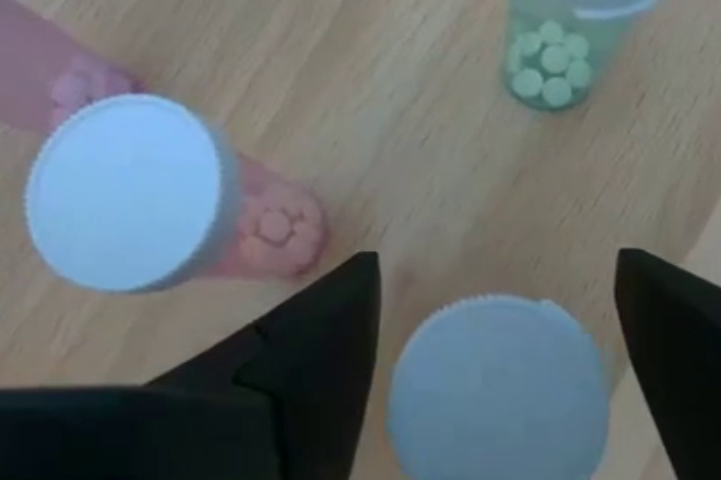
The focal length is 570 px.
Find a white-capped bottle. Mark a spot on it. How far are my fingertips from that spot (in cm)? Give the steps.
Where the fingertips would meet: pixel (498, 277), depth: about 11.0 cm
White-capped bottle: pixel (496, 392), depth: about 6.6 cm
Ahead = object depth - fingertip depth = 6.6 - 11.0 = -4.4 cm
Right of the fingertips: about -0.4 cm
Down from the fingertips: about 0.6 cm
Total distance = sqrt(ahead^2 + right^2 + down^2) = sqrt((-4.4)^2 + (-0.4)^2 + 0.6^2) = 4.5 cm
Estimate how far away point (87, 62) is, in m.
0.12
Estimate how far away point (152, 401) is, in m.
0.04
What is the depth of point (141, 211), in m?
0.07
